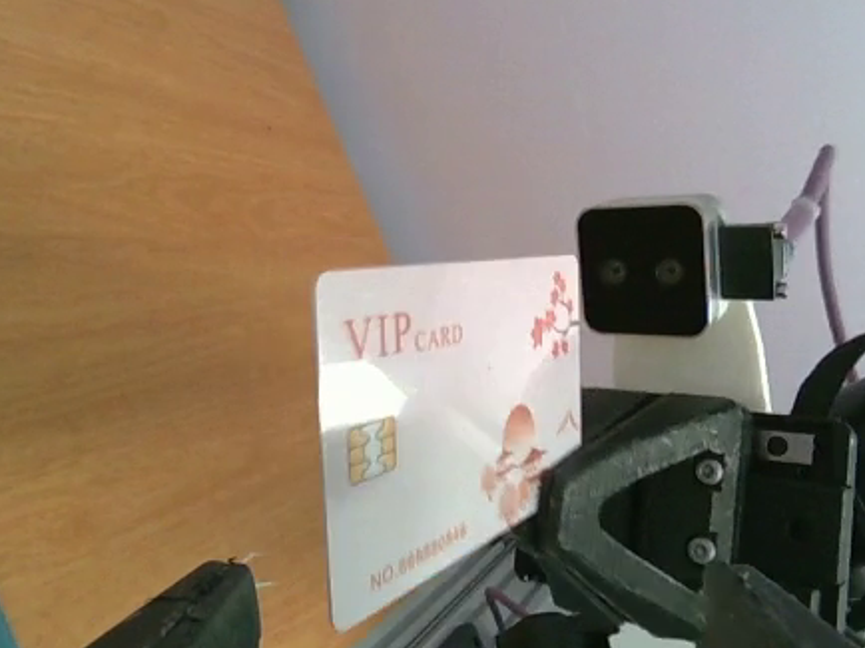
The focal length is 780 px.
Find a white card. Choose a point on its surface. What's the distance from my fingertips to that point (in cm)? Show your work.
Where the fingertips would meet: at (477, 605), depth ≈ 9.5 cm
White card: at (449, 363), depth ≈ 13.5 cm
Ahead = object depth - fingertip depth = 13.5 - 9.5 = 4.0 cm
Right of the fingertips ≈ -0.5 cm
Down from the fingertips ≈ -2.8 cm
Distance = √(ahead² + right² + down²) = √(4.0² + (-0.5)² + (-2.8)²) = 4.9 cm
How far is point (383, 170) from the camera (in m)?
0.867
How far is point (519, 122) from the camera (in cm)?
81.0
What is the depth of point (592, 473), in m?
0.172
